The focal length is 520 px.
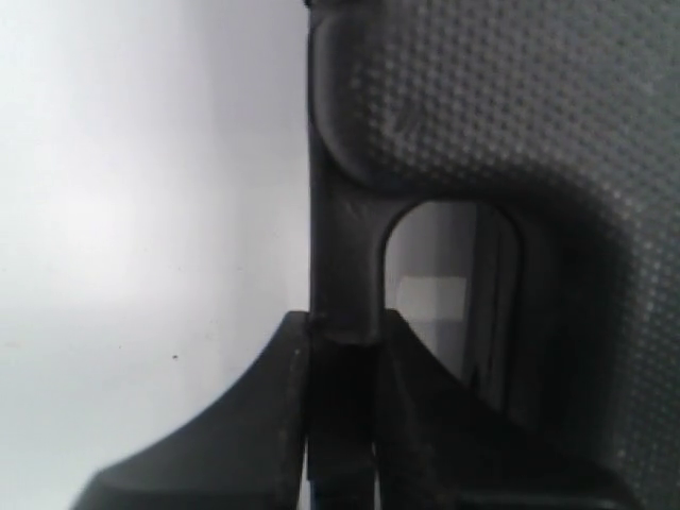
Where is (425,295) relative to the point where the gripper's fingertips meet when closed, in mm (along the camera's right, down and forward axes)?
(25, -12, 38)

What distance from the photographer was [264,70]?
0.465 feet

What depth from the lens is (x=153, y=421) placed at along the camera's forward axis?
0.170m

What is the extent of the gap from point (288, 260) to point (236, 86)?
0.052 metres

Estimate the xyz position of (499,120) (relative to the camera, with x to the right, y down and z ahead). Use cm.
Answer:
(2.6, -1.8, 8.4)

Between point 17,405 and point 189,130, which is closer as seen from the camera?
point 189,130

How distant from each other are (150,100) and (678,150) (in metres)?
0.123

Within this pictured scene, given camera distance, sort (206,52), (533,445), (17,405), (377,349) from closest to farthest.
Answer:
(533,445) < (377,349) < (206,52) < (17,405)

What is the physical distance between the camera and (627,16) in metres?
0.082

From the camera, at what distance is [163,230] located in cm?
15.3

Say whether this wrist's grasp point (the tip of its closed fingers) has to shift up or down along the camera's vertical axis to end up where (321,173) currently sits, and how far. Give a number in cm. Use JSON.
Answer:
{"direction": "up", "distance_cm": 4.3}

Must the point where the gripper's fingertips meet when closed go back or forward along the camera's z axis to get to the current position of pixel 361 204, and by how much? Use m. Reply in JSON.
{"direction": "back", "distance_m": 0.022}

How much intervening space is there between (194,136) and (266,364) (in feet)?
0.259

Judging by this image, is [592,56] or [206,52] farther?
[206,52]

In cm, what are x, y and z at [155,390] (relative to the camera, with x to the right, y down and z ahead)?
(-5.8, 5.0, 16.7)

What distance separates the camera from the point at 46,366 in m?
0.164

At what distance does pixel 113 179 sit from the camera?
0.489ft

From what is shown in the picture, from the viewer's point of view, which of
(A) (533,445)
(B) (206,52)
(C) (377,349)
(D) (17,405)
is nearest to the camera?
(A) (533,445)

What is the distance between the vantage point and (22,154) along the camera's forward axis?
147 millimetres

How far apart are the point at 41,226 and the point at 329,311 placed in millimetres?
98

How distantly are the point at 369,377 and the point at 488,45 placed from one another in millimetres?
68

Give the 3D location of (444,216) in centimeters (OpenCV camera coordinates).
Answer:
(3.1, -0.4, 15.1)

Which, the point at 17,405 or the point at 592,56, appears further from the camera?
the point at 17,405

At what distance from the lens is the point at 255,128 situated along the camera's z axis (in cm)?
14.6

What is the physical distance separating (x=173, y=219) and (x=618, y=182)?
4.50 inches

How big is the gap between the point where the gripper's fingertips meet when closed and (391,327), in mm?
20

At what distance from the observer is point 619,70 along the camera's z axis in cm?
8.4
